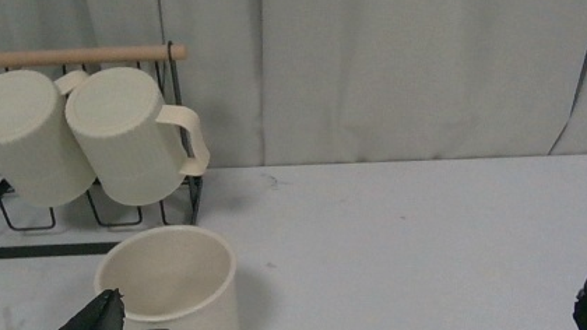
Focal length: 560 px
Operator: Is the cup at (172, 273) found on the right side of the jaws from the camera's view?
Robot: no
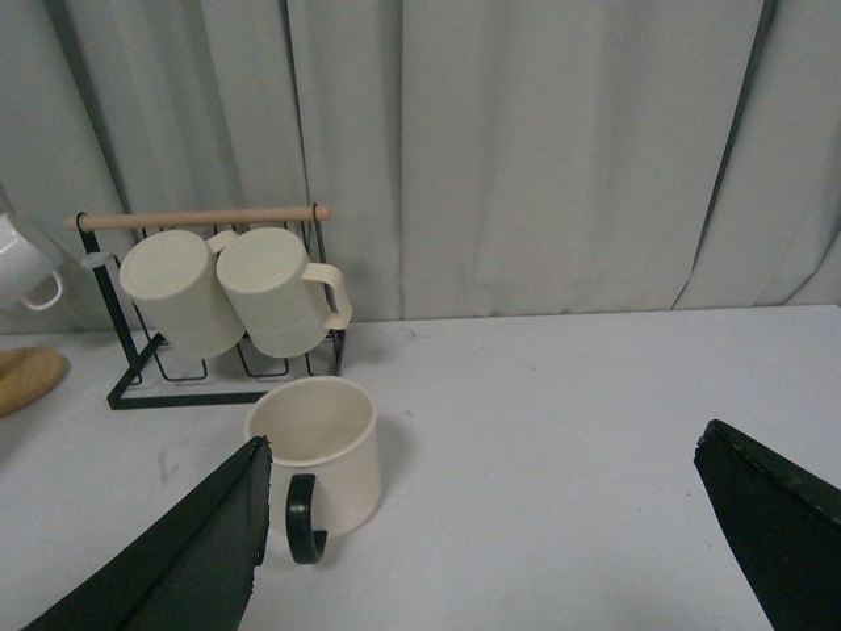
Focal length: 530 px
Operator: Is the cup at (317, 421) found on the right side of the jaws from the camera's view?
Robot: no
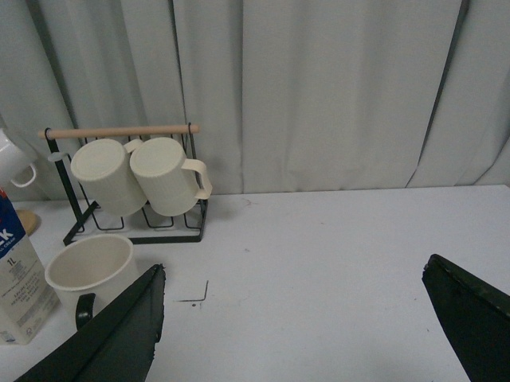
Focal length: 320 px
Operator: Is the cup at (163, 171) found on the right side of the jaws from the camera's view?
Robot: no
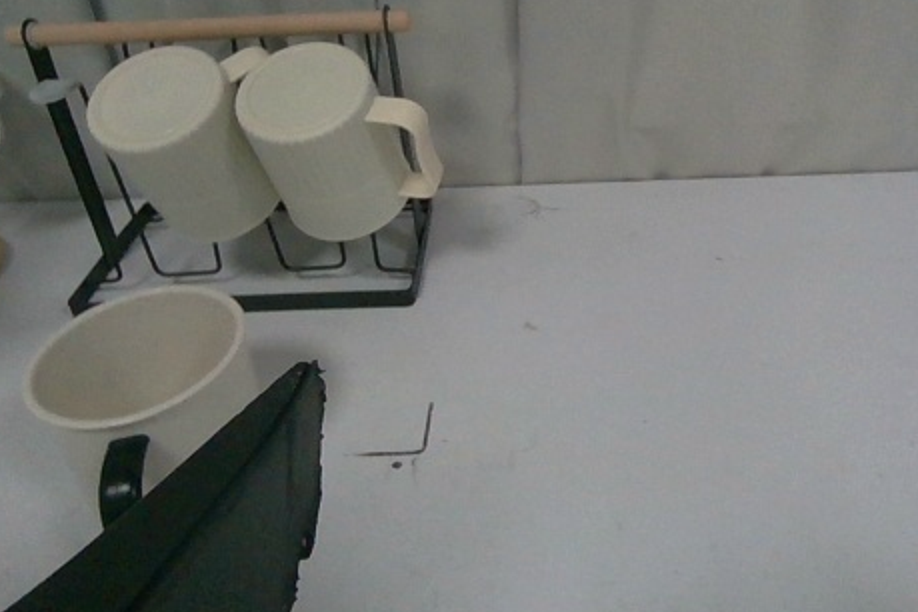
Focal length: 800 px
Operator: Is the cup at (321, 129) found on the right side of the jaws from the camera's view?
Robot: no
